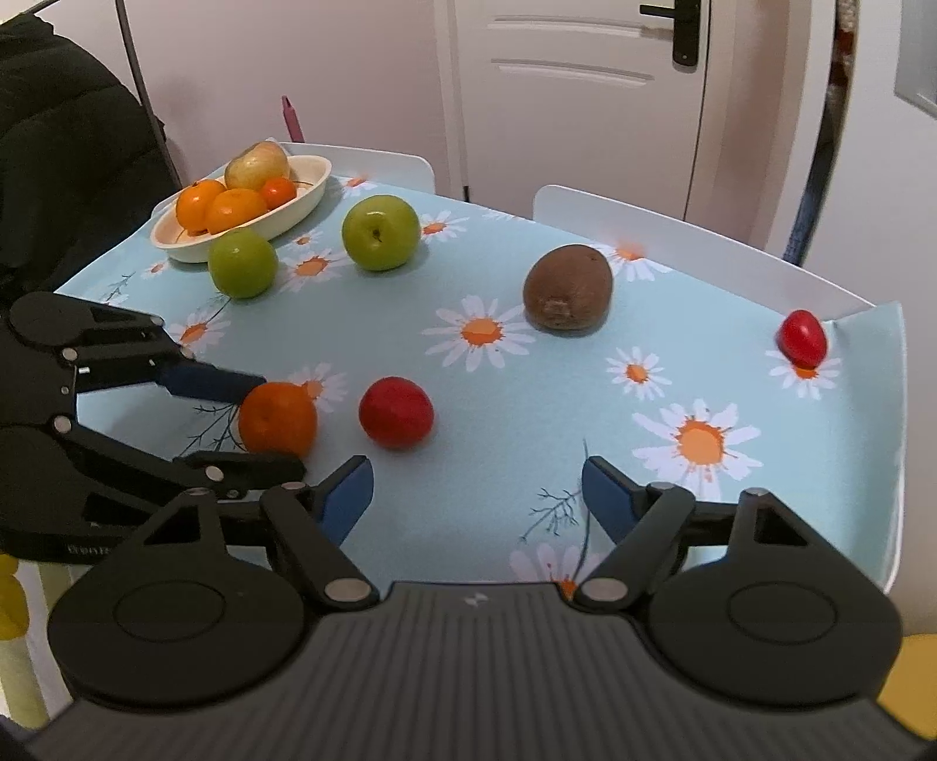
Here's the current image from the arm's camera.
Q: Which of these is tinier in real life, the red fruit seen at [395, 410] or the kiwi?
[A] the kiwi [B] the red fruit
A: [B]
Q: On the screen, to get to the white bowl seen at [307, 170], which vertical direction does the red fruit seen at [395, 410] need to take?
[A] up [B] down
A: [A]
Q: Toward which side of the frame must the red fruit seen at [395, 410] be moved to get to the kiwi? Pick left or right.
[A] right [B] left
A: [A]
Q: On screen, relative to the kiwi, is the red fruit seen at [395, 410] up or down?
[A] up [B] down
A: [B]
